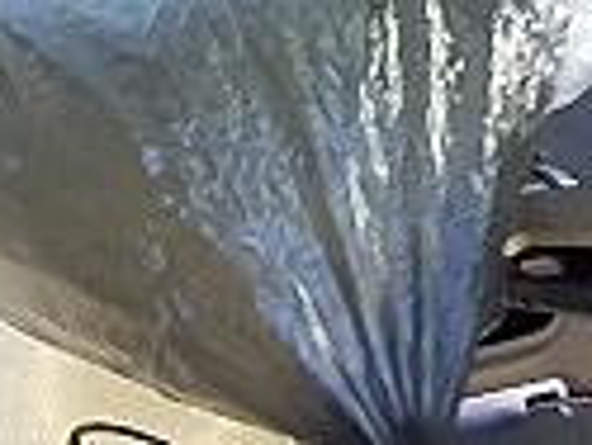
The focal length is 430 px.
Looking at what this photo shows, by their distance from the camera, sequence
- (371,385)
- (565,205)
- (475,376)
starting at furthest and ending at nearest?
(475,376) > (565,205) > (371,385)

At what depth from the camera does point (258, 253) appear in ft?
0.394

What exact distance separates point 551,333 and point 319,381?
1.422 feet

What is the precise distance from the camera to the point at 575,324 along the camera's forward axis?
46.9cm

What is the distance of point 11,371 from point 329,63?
62.8 cm

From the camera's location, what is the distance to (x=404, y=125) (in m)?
0.129

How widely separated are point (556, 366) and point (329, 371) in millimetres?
452

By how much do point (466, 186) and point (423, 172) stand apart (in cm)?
1.4

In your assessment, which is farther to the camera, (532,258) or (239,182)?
(532,258)

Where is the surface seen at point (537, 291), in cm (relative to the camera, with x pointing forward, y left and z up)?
(24.9, -13.5, -3.9)

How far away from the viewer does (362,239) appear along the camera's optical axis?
121mm

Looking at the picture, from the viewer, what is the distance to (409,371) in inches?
4.53

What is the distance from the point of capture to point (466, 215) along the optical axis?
129 millimetres

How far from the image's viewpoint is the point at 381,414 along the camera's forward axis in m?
0.112

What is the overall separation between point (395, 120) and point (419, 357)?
67mm

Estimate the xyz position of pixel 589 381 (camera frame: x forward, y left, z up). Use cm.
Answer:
(47.2, -31.1, -16.9)

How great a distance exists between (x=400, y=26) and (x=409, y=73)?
0.049 feet

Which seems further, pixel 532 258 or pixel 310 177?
pixel 532 258

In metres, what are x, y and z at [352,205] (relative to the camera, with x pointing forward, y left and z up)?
(0.122, -0.016, 0.005)

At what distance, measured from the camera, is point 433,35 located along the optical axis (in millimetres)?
134

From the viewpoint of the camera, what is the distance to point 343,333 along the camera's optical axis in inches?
4.52

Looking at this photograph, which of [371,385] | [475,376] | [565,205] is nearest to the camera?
[371,385]

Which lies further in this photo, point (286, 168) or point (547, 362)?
point (547, 362)
